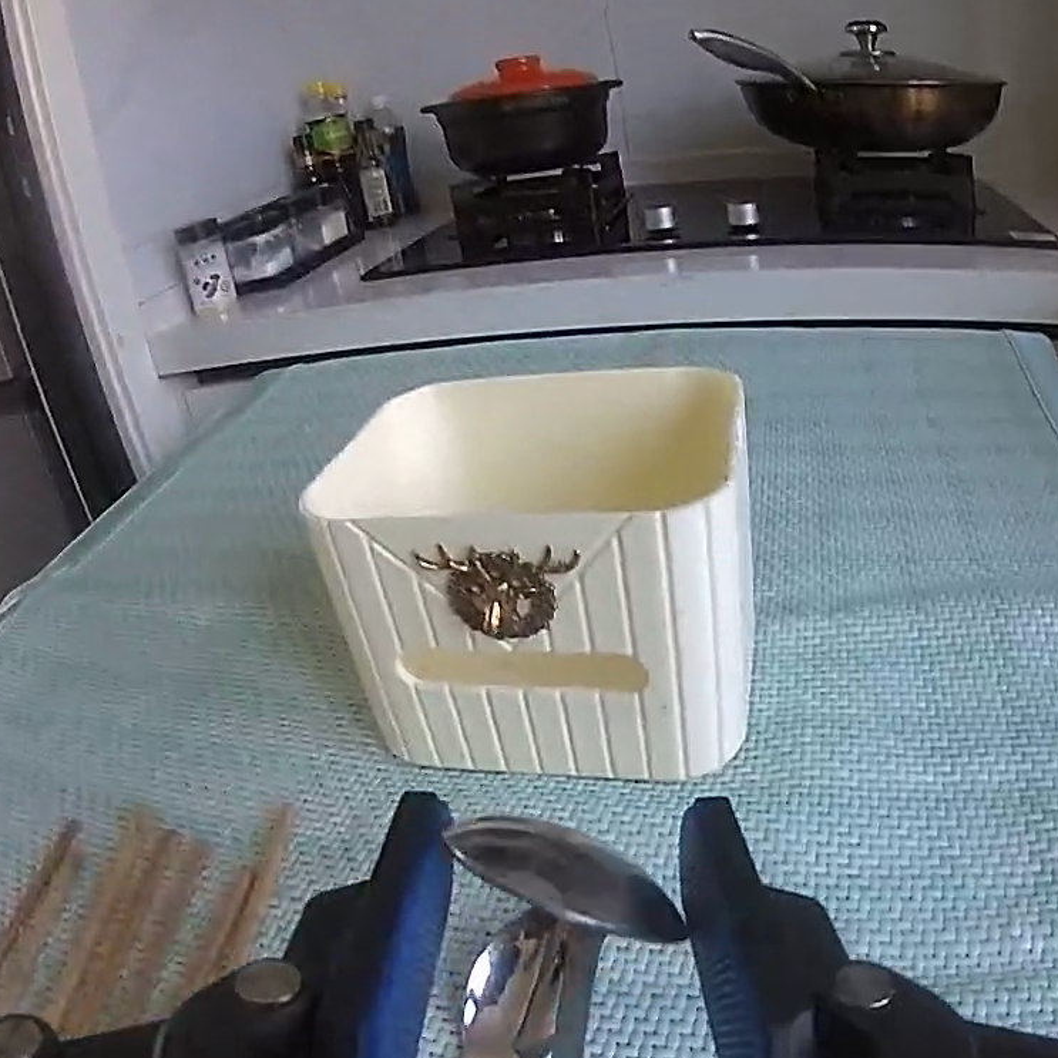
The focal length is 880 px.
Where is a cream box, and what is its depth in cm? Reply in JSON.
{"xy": [563, 597], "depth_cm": 29.5}
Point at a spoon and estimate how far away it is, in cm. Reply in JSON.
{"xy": [577, 889], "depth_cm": 13.4}
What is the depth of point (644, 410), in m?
0.374
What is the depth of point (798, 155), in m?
1.129
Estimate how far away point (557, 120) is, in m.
0.915
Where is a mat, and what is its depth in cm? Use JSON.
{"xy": [933, 739], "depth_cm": 33.5}
